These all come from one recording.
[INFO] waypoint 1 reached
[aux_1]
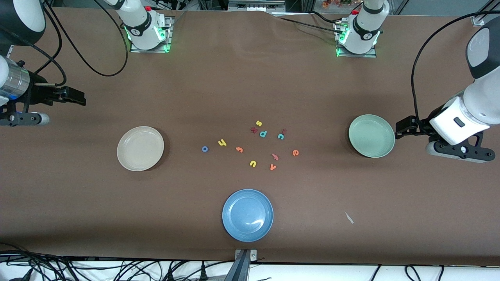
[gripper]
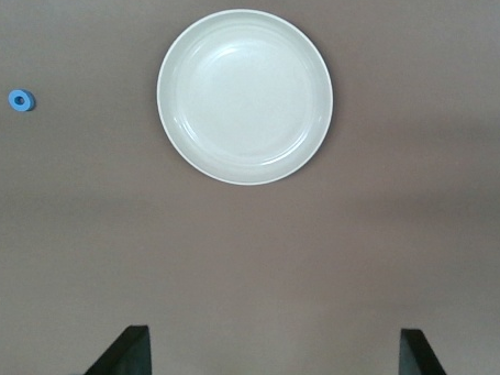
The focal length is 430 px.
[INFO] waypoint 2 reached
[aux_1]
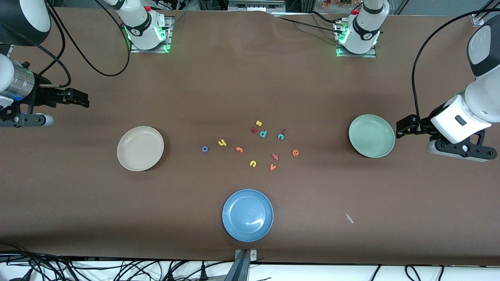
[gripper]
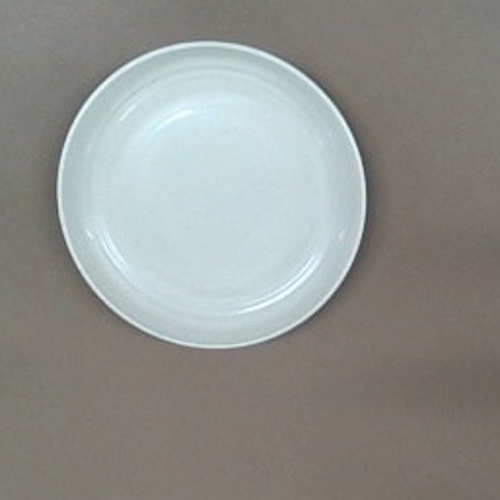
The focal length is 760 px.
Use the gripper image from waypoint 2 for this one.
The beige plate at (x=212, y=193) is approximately 200 millimeters in width.
